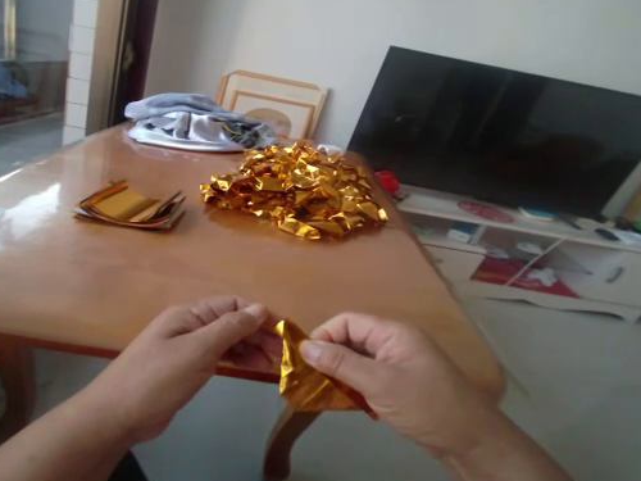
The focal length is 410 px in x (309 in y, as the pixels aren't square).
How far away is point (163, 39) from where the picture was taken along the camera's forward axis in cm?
155.2

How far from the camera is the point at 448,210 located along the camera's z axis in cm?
187.3

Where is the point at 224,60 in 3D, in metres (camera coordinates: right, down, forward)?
(-0.443, -1.106, 1.691)

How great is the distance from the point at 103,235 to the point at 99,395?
1.300 ft

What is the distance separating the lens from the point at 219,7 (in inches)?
60.24

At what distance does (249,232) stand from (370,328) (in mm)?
435

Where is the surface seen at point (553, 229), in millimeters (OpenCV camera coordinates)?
(1031, -87, 1986)

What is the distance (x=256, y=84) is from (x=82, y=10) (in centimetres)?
78.5

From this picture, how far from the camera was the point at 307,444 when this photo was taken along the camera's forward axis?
1.684 m

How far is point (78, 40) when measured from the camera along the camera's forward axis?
1339mm

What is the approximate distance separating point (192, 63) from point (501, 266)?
1.914m

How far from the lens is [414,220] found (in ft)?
6.338

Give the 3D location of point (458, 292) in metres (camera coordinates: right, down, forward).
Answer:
(0.577, 0.272, 1.919)

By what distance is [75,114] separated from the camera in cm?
153.7

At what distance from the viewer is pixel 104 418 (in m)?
0.253

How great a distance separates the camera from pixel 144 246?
23.11 inches
